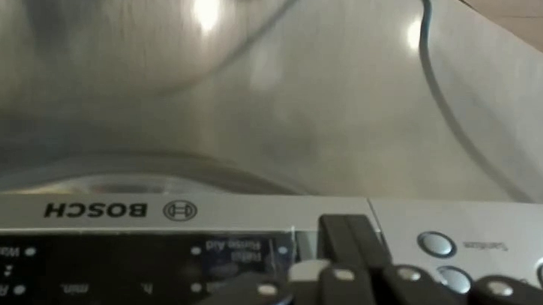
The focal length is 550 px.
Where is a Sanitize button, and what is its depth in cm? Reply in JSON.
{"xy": [436, 243], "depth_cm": 18.9}
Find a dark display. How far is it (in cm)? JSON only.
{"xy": [88, 302], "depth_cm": 16.1}
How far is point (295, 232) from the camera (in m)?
0.187
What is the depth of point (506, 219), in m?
0.204
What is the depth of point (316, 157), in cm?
26.9
